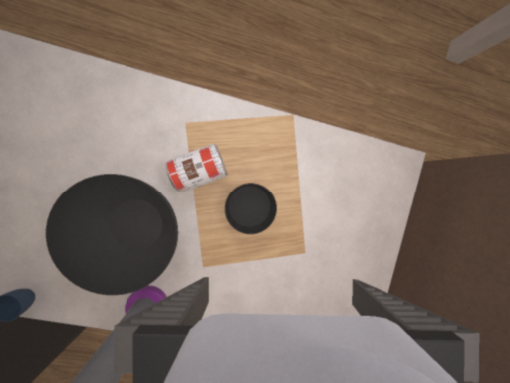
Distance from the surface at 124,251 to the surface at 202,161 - 0.280 m
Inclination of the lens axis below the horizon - 83 deg
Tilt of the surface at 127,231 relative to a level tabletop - 0 deg
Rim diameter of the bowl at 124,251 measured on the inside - 0.226 m
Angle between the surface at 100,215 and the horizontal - 44 deg
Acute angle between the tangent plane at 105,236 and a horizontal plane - 42 deg
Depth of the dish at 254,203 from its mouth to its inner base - 0.041 m
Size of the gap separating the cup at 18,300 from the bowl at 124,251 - 0.151 m
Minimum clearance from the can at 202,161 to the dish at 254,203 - 0.031 m
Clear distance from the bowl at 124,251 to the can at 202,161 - 0.025 m
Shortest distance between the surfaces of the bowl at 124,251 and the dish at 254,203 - 0.096 m
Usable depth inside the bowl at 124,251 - 0.089 m
